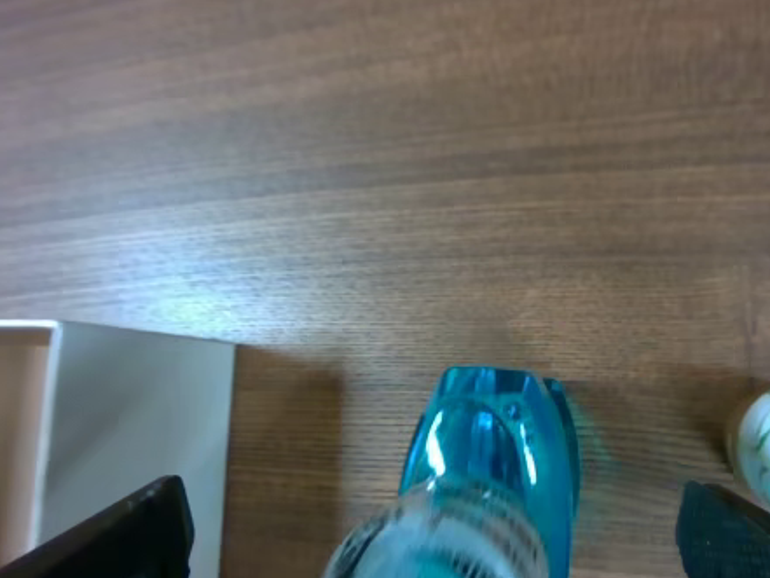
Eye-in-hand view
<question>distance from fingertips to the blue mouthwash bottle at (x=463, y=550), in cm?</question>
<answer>Approximately 1.4 cm.</answer>
